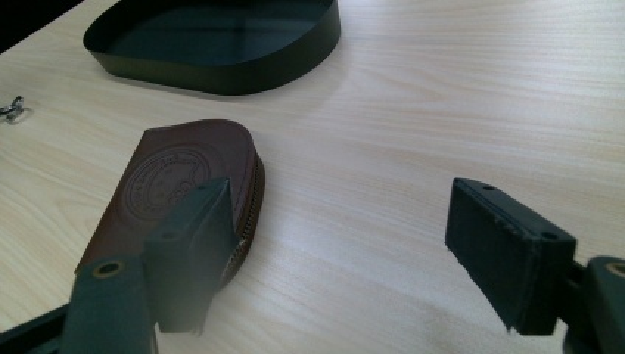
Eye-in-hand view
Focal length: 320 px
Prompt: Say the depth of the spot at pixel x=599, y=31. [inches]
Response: 8.5 inches

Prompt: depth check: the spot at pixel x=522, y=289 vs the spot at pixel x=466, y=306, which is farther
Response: the spot at pixel x=466, y=306

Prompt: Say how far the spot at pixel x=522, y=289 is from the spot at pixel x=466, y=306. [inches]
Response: 3.1 inches

